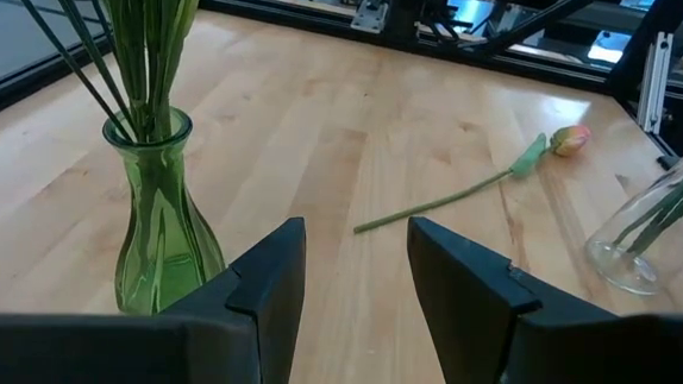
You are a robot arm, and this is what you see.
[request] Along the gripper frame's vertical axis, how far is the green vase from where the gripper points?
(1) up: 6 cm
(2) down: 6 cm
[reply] 2
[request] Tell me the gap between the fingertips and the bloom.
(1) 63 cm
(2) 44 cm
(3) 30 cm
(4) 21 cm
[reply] 2
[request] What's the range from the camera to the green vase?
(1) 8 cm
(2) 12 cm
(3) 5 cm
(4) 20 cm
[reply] 4
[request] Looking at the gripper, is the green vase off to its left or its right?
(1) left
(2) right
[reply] 1
